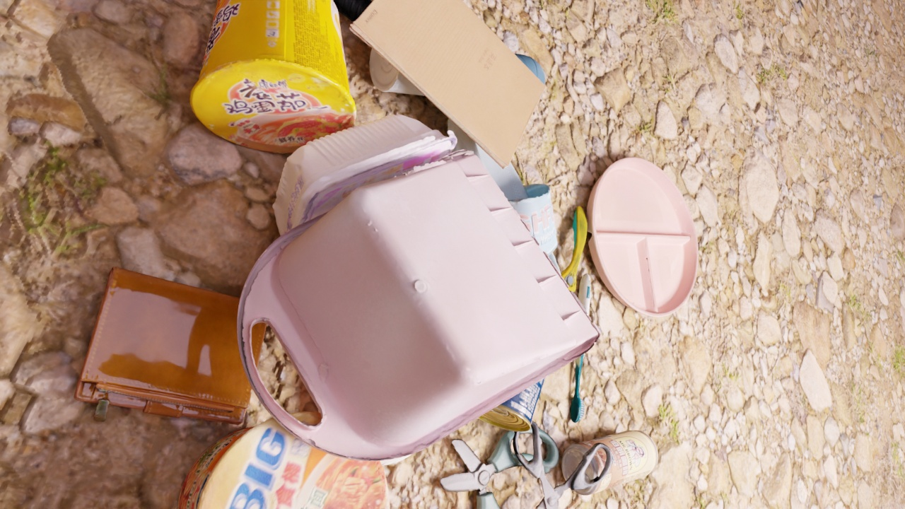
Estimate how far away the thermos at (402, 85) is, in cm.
74.8
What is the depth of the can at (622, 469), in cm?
78.1
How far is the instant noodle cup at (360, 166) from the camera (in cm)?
60.8
